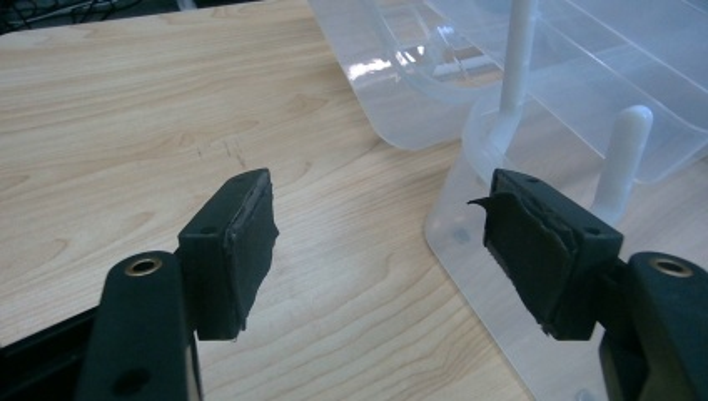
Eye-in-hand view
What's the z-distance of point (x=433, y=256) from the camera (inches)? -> Along the camera's viewing axis, point (x=433, y=256) is 9.9 in out.
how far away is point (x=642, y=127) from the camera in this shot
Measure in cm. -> From the viewpoint of this photo, point (x=642, y=127) is 12.4 cm away.
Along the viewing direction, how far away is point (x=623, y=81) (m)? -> In this image, the depth of point (x=623, y=81) is roughly 0.129 m.
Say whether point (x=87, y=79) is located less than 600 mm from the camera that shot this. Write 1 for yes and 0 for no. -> 1
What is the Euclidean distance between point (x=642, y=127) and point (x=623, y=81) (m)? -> Measured in 3D, the distance from point (x=642, y=127) to point (x=623, y=81) is 0.019 m.
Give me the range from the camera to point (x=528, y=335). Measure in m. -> The z-distance from the camera to point (x=528, y=335) is 0.226 m.
